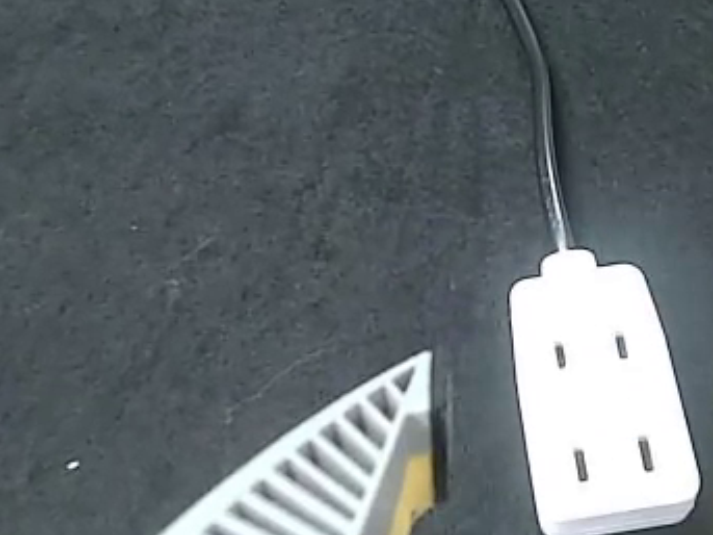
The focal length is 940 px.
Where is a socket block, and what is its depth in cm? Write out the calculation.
Pixel: (603, 409)
Opposite edges: (579, 250), (623, 531)
Size in pixels = √((623 − 579)² + (531 − 250)²) = 284 px
Real size ≈ 5.6 cm
Distance from the camera = focal length × real size ÷ size in pixels = 940 × 5.6 ÷ 284 = 18.5 cm
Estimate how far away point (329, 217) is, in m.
0.213
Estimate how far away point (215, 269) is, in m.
0.209
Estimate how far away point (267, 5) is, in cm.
24.2
